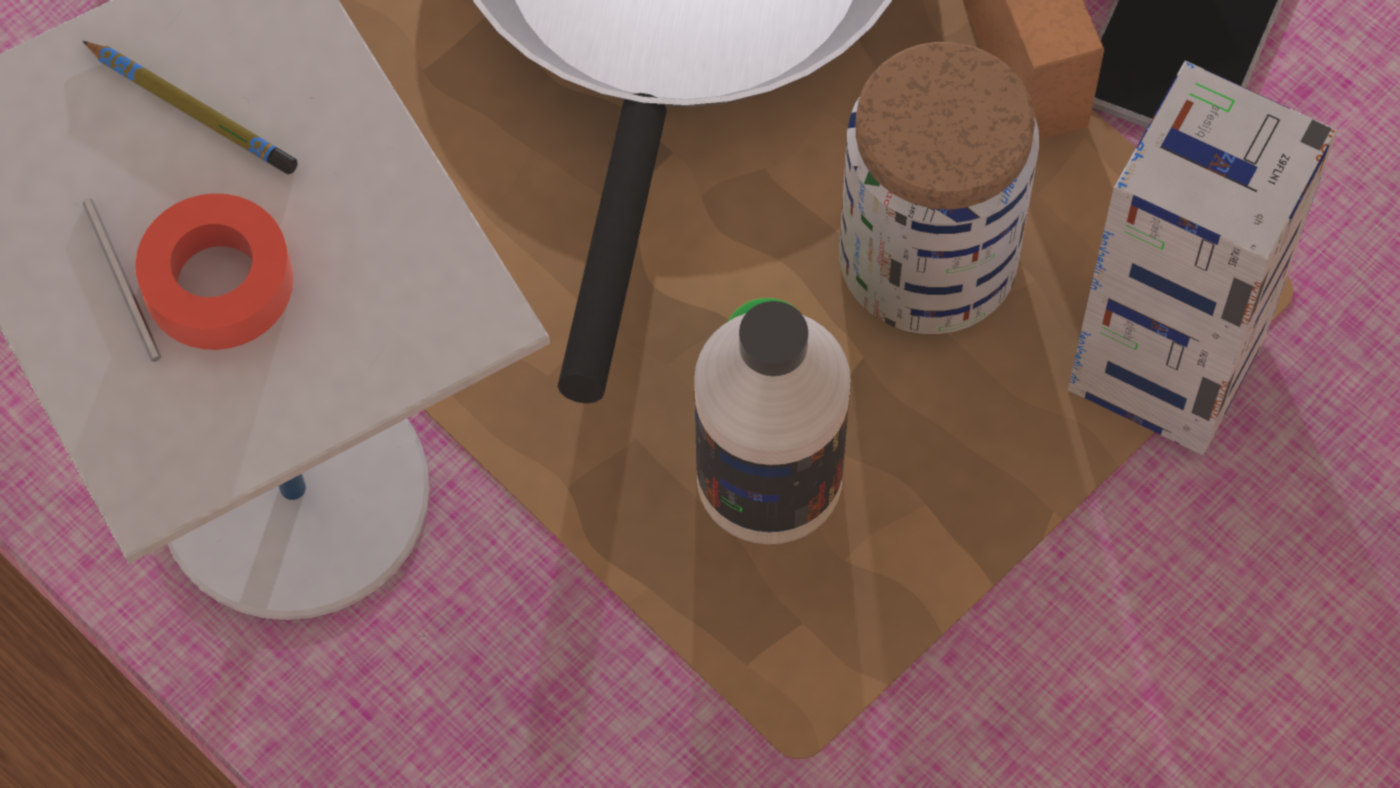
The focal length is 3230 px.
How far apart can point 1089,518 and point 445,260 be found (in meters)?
0.40

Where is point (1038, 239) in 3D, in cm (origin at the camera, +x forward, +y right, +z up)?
(158.6, 16.6, 7.6)

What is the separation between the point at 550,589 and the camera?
4.965 feet

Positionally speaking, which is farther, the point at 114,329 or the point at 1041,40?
the point at 1041,40

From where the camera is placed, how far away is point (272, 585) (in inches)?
59.32

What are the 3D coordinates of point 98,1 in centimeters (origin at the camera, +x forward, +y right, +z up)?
(165.0, -30.7, 20.1)

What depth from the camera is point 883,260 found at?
1506 mm

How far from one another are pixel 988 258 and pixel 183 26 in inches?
15.71

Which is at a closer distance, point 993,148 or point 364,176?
point 364,176

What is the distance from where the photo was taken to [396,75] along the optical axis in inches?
64.09

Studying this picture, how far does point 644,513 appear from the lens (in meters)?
1.53

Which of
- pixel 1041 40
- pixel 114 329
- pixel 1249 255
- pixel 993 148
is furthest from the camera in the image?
pixel 1041 40

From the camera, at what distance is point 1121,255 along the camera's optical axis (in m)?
1.41

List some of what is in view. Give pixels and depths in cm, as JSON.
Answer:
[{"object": "pen", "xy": [194, 108], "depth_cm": 129.5}]

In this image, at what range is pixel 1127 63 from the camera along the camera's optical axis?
5.316 feet

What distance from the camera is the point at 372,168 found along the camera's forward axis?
4.235 feet

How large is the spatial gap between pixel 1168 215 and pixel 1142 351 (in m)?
0.13

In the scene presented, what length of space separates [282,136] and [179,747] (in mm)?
1160
